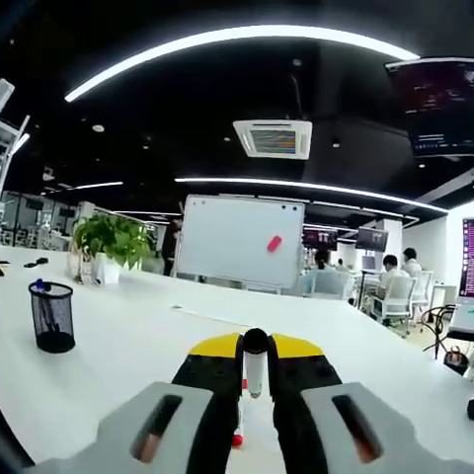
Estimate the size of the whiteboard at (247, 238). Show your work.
Actual span ~ 91.1 cm
Edges: (182, 229), (302, 247)
Apparent span = sqrt((302 - 182)**2 + (247 - 229)**2) = 121 px
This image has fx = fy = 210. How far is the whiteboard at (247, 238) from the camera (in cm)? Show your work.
Depth = focal length * actual span / apparent span = 210 * 91.1 / 121 = 158.1 cm
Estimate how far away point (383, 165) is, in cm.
286.6
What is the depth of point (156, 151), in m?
3.337
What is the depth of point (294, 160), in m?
3.345
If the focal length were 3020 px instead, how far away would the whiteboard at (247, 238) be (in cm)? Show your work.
Depth = focal length * actual span / apparent span = 3020 * 91.1 / 121 = 2273.7 cm
